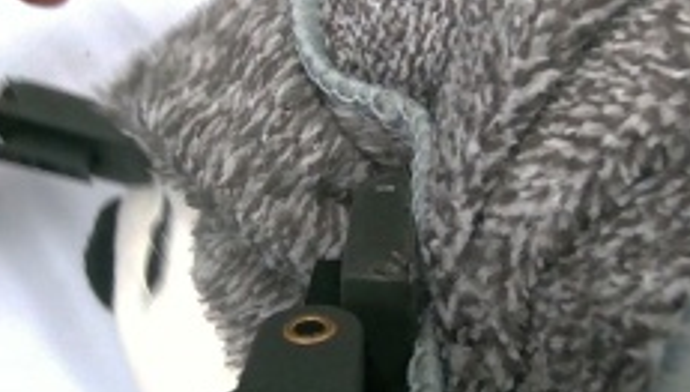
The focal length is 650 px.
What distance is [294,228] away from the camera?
10.4 cm

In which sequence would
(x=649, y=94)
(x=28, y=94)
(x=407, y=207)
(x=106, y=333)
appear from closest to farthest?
(x=649, y=94) → (x=407, y=207) → (x=28, y=94) → (x=106, y=333)

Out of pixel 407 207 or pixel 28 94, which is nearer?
pixel 407 207

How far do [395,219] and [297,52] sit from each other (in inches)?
1.42

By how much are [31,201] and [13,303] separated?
0.04m

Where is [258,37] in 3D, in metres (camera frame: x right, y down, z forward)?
(-0.015, -0.028, 0.116)

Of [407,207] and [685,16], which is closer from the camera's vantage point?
[685,16]

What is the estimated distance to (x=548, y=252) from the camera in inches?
2.71

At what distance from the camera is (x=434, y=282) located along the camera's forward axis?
7.9 centimetres

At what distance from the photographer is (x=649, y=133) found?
6.5cm

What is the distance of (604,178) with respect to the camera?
0.07m

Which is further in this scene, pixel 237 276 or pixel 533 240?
pixel 237 276

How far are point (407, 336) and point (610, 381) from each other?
2.7 centimetres

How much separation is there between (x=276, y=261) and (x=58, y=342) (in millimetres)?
195

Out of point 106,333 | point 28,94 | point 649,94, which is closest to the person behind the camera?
point 649,94

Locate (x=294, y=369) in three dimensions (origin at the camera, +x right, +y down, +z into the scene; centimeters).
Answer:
(-0.5, 1.8, 7.0)

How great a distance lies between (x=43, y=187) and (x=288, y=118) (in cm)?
22.3

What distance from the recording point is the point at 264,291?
0.11 meters

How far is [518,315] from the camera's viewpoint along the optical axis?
0.07 meters

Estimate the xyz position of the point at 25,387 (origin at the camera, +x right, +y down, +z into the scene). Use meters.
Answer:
(-0.122, 0.074, 0.266)

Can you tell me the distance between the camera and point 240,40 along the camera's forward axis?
0.387ft

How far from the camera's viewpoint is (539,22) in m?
0.07

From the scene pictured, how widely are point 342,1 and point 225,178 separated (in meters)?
0.03
